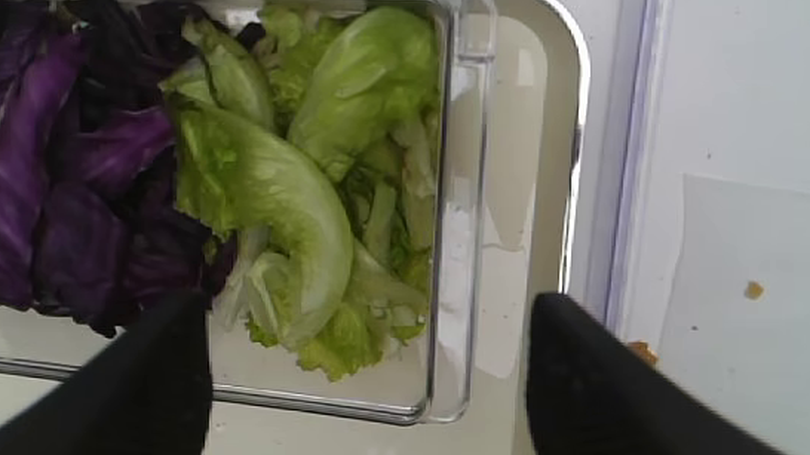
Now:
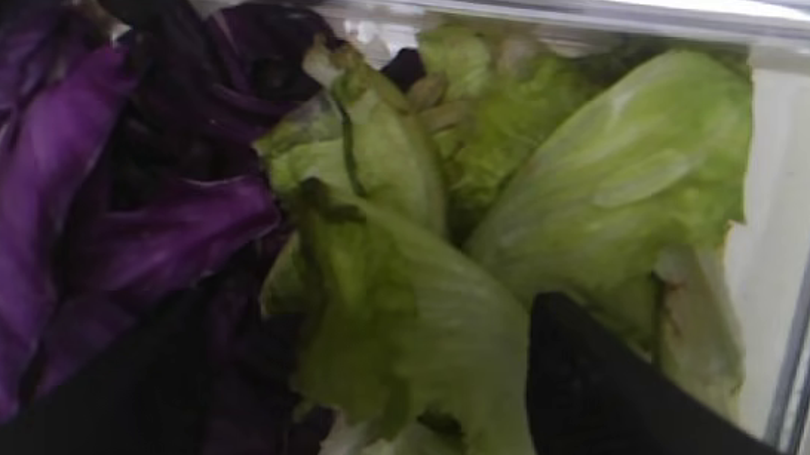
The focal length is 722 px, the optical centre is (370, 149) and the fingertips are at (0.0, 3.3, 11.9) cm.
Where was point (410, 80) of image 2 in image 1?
[254, 40]
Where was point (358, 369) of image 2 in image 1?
[210, 197]
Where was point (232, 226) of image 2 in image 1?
[154, 137]
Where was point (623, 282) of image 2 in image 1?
[369, 144]
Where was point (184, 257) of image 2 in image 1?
[127, 159]
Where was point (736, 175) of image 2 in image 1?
[424, 77]
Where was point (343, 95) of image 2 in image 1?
[204, 49]
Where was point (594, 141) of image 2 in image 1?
[337, 62]
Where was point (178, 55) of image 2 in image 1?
[114, 37]
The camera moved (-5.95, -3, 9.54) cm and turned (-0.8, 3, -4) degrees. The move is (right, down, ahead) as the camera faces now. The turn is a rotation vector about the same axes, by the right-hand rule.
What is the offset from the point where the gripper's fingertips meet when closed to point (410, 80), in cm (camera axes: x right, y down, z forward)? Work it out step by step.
Match in image 1: (254, 40)
Lens distortion: small
With the camera's turn undone = (254, 40) rotated by (0.8, -3, 4) degrees = (223, 19)
Shift in x = 223 − 410 = -187 px
Pixels from centre = 223 − 370 = -147 px
Depth = (focal length × move right − pixels from centre × move ahead) ÷ shift = (722 × (-5.95) − (-147) × 9.54) ÷ (-187) = (-4295.9 − (-1402.38)) ÷ (-187) = -2893.52 ÷ (-187) = 15.5 cm
Right of the camera = (x − centre x) × depth ÷ focal length = (410 − 370) × 15.5 ÷ 722 = 0.9 cm
Down from the camera = (y − centre y) × depth ÷ focal length = (80 − 149) × 15.5 ÷ 722 = -1.5 cm
Offset = (right, down, depth) − fingertips = (0.9, -1.5, 15.5) − (0.0, 3.3, 11.9) = (0.9, -4.8, 3.6) cm
Would the fingertips close on that exact spot? no
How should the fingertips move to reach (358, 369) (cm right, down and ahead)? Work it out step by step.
Match in image 1: (210, 197)
Lens distortion: small
With the camera's turn undone = (210, 197) rotated by (0.8, -3, 4) degrees = (167, 175)
Shift in y = 175 − 369 = -194 px
Pixels from centre = 175 − 149 = 26 px
Depth = (focal length × move down − pixels from centre × move ahead) ÷ shift = (722 × (-3) − 26 × 9.54) ÷ (-194) = (-2166 − 248.04) ÷ (-194) = -2414.04 ÷ (-194) = 12.4 cm
Right of the camera = (x − centre x) × depth ÷ focal length = (358 − 370) × 12.4 ÷ 722 = -0.2 cm
Down from the camera = (y − centre y) × depth ÷ focal length = (369 − 149) × 12.4 ÷ 722 = 3.8 cm
Offset = (right, down, depth) − fingertips = (-0.2, 3.8, 12.4) − (0.0, 3.3, 11.9) = (-0.2, 0.5, 0.5) cm
Would the fingertips close on that exact spot? yes
